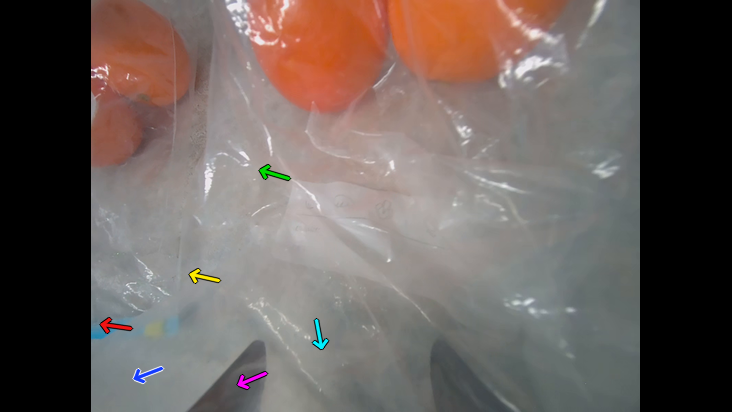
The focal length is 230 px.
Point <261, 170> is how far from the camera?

0.171 metres

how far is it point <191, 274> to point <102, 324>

0.100 metres

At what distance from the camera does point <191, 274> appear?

0.164 metres

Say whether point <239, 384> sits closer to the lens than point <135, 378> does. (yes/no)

yes

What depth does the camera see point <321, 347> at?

0.120 metres

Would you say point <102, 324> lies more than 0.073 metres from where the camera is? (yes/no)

yes

